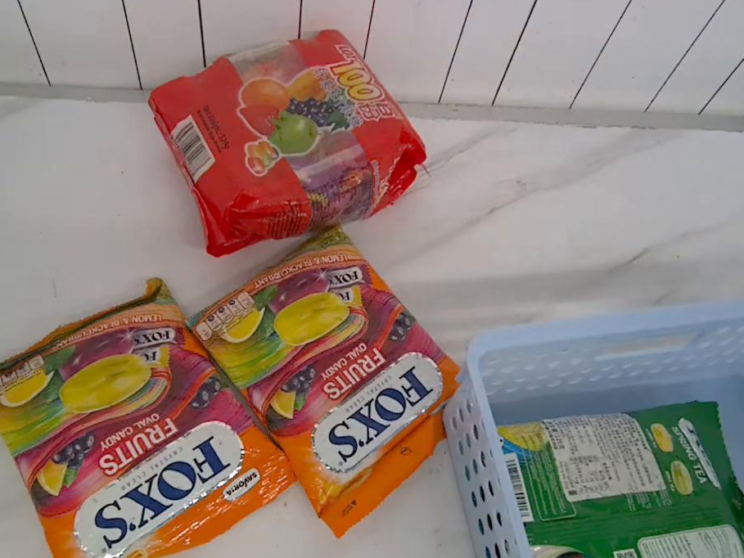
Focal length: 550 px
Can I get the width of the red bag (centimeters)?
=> 15.1
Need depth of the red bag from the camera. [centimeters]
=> 37.3
